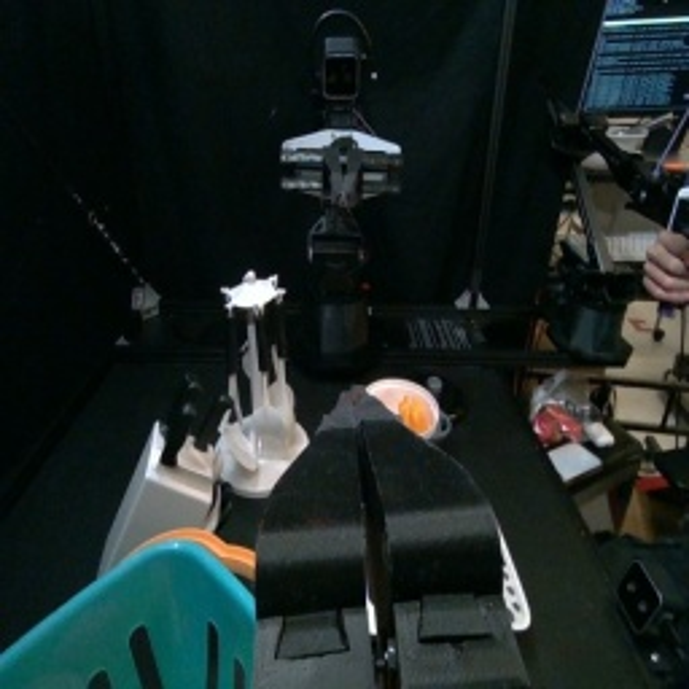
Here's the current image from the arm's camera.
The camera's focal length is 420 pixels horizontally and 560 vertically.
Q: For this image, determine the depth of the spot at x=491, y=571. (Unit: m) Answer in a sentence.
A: Relative to the camera, the spot at x=491, y=571 sits at a depth of 0.071 m.
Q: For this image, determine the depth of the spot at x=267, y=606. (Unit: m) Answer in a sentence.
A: Relative to the camera, the spot at x=267, y=606 sits at a depth of 0.070 m.
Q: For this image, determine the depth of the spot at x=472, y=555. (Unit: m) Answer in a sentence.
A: Relative to the camera, the spot at x=472, y=555 sits at a depth of 0.071 m.
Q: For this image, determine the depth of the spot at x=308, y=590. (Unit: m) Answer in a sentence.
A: Relative to the camera, the spot at x=308, y=590 sits at a depth of 0.070 m.
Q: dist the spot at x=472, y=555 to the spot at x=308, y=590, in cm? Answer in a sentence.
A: The segment joining the spot at x=472, y=555 and the spot at x=308, y=590 has a length of 2.8 cm.
